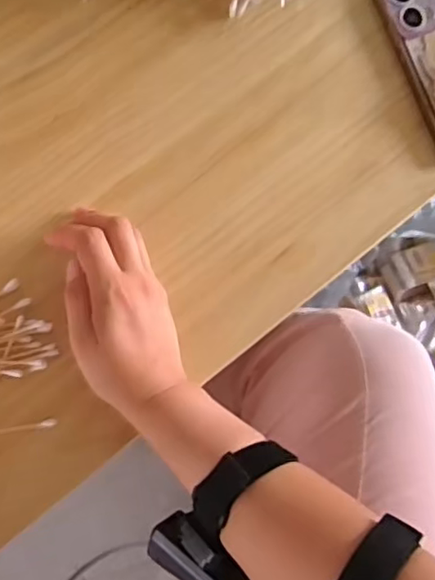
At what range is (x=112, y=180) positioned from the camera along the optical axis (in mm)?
470

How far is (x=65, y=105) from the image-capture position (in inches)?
18.53

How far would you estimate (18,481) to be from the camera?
0.423 meters

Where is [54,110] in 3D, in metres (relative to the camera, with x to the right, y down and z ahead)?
(-0.128, -0.140, 0.468)

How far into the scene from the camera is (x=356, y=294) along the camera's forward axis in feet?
3.029

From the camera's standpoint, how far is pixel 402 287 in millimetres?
944

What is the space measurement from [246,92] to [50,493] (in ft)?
1.153

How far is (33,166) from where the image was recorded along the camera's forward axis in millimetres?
459

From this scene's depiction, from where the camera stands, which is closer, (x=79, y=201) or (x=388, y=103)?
(x=79, y=201)

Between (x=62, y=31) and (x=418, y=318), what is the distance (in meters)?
0.645

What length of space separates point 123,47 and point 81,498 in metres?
0.681

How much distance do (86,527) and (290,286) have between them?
0.612m

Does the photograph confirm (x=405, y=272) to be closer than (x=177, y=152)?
No

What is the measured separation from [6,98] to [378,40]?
0.310m

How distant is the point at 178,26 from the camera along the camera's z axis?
50.0cm

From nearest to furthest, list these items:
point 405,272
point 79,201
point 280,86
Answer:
point 79,201
point 280,86
point 405,272

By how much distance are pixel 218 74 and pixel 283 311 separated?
0.199 metres

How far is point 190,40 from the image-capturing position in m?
0.500

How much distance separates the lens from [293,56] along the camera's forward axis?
1.718 ft

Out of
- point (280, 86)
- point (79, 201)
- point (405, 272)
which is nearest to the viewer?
point (79, 201)

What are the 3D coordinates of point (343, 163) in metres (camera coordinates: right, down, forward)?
(0.099, -0.102, 0.519)

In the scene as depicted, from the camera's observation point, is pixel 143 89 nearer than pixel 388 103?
Yes

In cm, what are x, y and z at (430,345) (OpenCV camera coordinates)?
(29.2, 7.9, 89.4)
